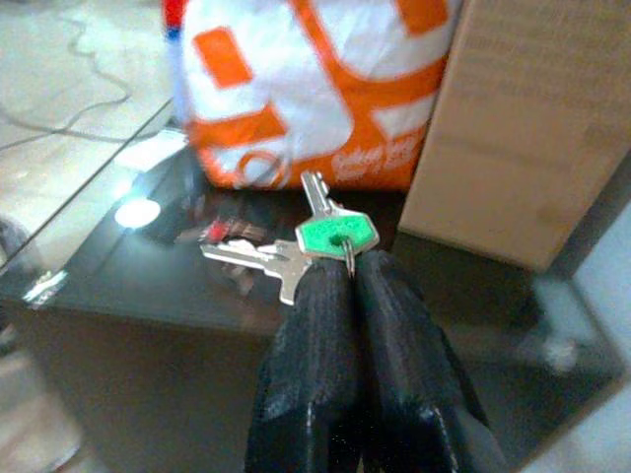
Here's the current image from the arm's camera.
Operator: Has the dark glossy table located at x=149, y=287 got more than 0.3 meters of space between it and the camera?
(A) Yes
(B) No
Robot: (A) Yes
Operator: Farther one, the spot at x=19, y=304 or the spot at x=195, y=118?
(A) the spot at x=19, y=304
(B) the spot at x=195, y=118
Robot: (B) the spot at x=195, y=118
Operator: Tell which is farther away: the spot at x=451, y=134 or the spot at x=585, y=62.
(A) the spot at x=451, y=134
(B) the spot at x=585, y=62
Robot: (A) the spot at x=451, y=134
Operator: Estimate depth: the spot at x=483, y=246.
(A) 0.43 meters
(B) 0.24 meters
Robot: (A) 0.43 meters
Operator: Determine whether the spot at x=183, y=277 is located at a distance greater than 0.6 meters from the camera.
(A) Yes
(B) No
Robot: (B) No
Operator: What depth does the camera see the spot at x=455, y=20 at?
(A) 0.22 meters
(B) 0.37 meters
Robot: (B) 0.37 meters
Operator: How far is the dark glossy table located at x=149, y=287 from the spot at x=455, y=20?
(A) 0.80 meters
(B) 0.38 meters
(C) 0.18 meters
(D) 1.70 meters
Robot: (B) 0.38 meters
